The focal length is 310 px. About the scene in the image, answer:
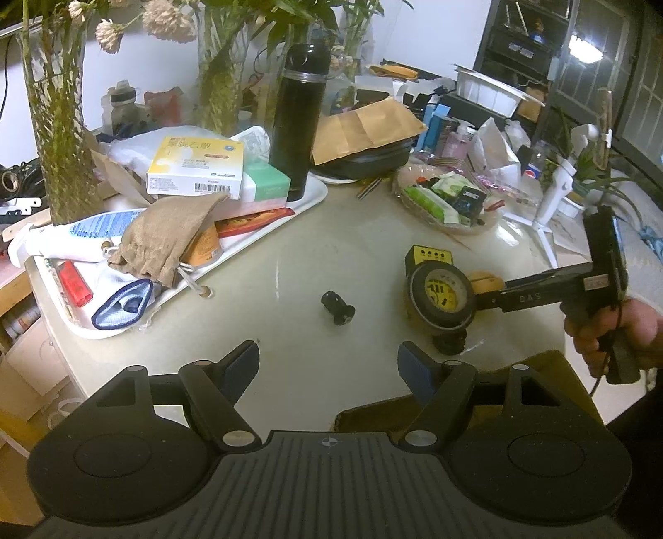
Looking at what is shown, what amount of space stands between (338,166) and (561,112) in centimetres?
160.0

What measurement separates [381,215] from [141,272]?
37.9 centimetres

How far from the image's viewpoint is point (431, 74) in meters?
1.149

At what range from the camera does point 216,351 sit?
0.268m

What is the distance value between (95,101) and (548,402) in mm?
971

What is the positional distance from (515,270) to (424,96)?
50.8cm

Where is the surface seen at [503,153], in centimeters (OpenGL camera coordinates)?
(44.3, 31.2, -64.5)

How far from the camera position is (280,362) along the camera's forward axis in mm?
274

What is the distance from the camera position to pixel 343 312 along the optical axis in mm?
306

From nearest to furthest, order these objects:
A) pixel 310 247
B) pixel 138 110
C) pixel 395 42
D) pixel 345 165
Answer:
pixel 310 247, pixel 345 165, pixel 138 110, pixel 395 42

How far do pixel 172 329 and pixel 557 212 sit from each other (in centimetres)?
176.6

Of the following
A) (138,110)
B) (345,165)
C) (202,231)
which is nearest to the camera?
(202,231)

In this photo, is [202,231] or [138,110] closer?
[202,231]

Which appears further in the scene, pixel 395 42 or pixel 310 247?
pixel 395 42

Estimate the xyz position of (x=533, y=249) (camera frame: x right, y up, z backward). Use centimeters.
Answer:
(43.2, 5.8, -54.5)

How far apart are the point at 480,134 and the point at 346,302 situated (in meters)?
0.663

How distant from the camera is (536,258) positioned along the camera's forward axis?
52.0 centimetres

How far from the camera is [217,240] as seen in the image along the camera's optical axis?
12.45 inches

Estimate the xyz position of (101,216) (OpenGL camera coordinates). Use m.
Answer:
(-0.277, 0.074, -0.295)

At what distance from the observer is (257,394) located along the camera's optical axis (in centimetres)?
24.6

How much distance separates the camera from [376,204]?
20.79 inches

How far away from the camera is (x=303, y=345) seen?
0.963 ft
